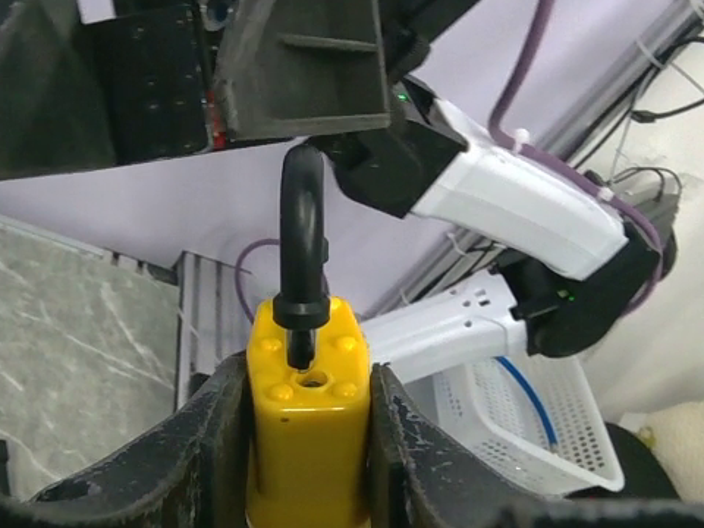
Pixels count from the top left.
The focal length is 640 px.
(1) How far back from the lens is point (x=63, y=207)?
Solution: ~72.0 centimeters.
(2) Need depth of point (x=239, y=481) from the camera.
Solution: ~11.0 centimeters.
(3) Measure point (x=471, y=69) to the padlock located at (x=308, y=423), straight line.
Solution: ~61.3 centimeters.
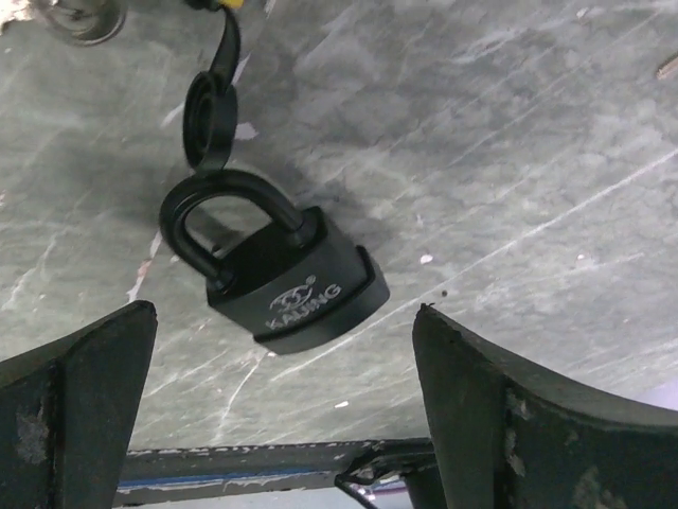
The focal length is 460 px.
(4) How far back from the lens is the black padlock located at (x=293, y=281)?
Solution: ~15.7 centimeters.
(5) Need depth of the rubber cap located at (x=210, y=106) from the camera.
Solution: ~10.1 centimeters.
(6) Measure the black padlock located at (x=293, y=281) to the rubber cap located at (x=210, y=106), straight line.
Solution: ~7.2 centimeters.
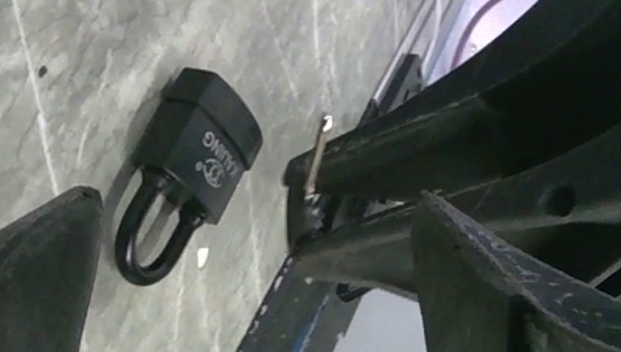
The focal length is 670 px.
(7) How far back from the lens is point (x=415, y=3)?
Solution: ~57.7 centimeters.
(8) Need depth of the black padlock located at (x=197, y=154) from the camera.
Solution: ~27.7 centimeters.
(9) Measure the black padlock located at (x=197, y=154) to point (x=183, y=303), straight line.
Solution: ~8.8 centimeters.
